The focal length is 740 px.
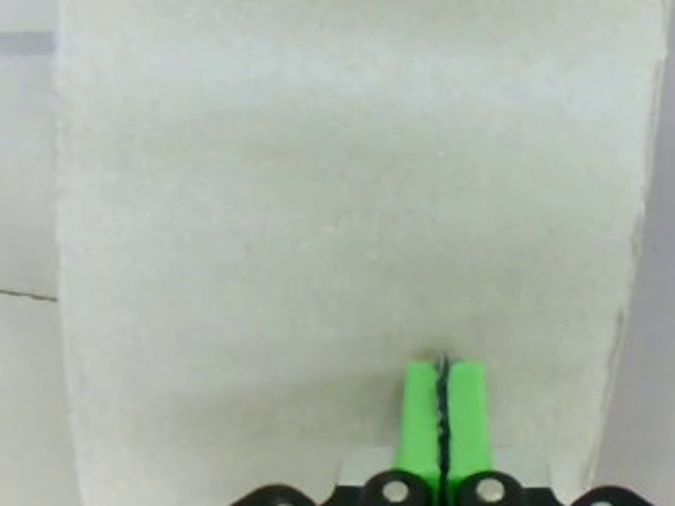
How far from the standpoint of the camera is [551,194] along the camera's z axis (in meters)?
0.14

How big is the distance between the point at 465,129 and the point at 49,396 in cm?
21.6

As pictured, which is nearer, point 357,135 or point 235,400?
point 357,135

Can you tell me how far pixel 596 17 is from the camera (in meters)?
0.12

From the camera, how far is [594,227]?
0.446 feet

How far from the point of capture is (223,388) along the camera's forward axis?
156 mm

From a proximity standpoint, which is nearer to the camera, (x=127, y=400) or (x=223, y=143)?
(x=223, y=143)

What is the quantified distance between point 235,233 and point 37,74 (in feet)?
0.46

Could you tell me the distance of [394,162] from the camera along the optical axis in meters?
0.14

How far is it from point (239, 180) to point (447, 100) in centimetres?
4.3

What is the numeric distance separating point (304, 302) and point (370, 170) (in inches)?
1.20

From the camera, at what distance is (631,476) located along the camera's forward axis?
10.96 inches

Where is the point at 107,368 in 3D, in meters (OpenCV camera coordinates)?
(-0.053, 0.027, 0.160)

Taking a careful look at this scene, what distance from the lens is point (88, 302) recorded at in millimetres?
154

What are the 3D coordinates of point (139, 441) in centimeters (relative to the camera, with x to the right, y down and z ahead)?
(-4.7, 4.4, 16.4)

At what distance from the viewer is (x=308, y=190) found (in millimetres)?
141

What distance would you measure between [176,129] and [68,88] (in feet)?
0.09

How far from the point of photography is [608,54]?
0.413ft

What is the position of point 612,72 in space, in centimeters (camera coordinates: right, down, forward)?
(5.1, -3.4, 12.7)

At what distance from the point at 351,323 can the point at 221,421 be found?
0.04m
